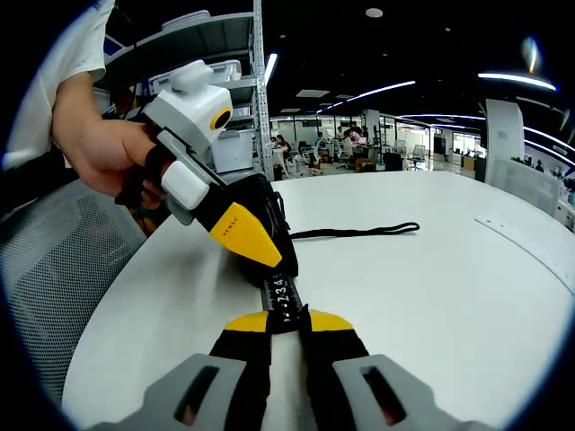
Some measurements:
is pixel 444,145 further away than 800 cm from cam
Format: JSON
Answer: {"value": false}
is pixel 283,130 further away than 200 cm from cam
Format: JSON
Answer: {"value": true}
is pixel 231,65 further away than 40 cm from cam
Format: JSON
Answer: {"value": true}
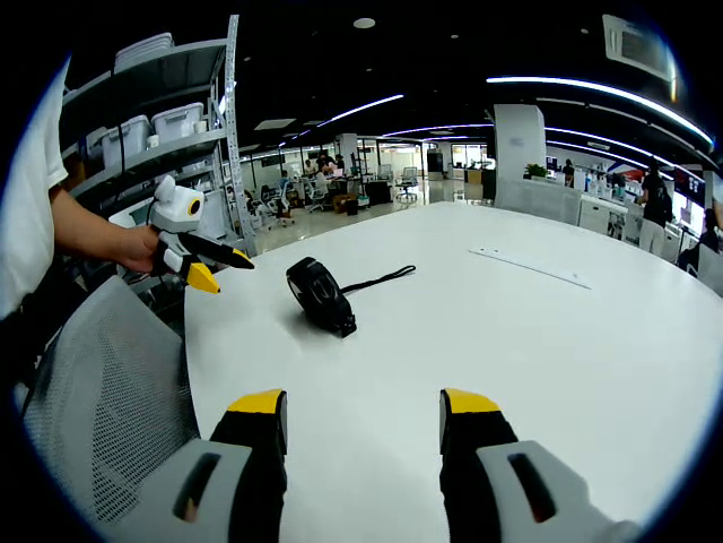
is pixel 325,244 further away than 200 cm from cam
Format: JSON
Answer: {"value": false}
is pixel 485,403 further away than 3.4 cm from cam
Format: JSON
Answer: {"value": true}
is pixel 194,361 further away than 56 cm from cam
Format: JSON
Answer: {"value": false}
